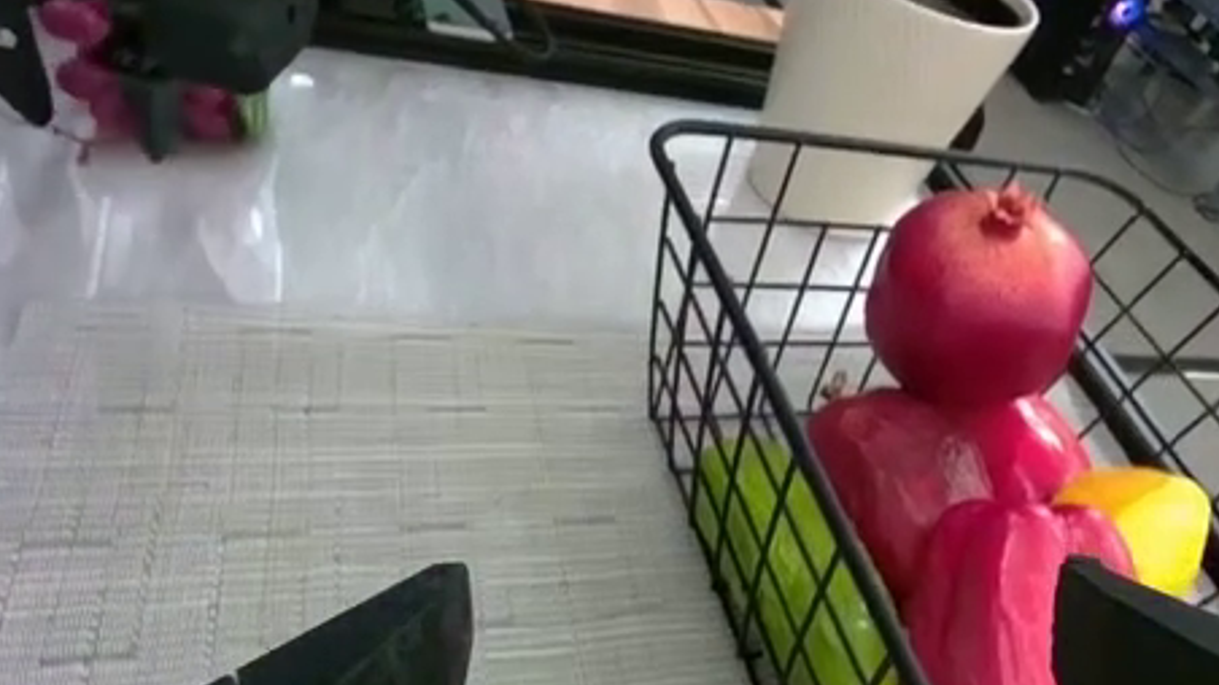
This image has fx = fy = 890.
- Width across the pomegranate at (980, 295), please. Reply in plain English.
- 7.2cm wide.
